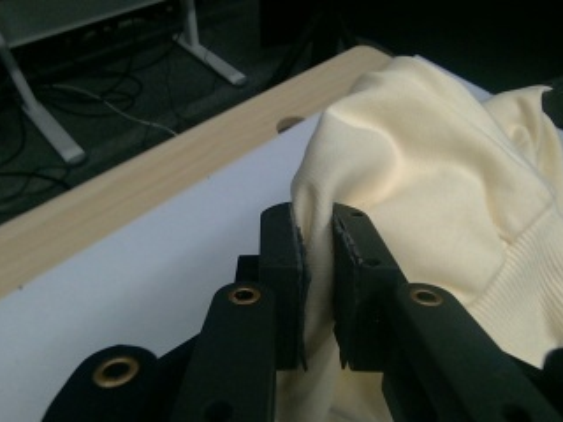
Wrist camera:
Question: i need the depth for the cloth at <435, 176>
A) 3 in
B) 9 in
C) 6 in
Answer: C

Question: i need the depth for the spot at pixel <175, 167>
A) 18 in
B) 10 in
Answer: A

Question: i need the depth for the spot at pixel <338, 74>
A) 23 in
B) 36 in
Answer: A

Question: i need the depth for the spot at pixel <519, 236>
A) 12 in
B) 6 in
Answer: B

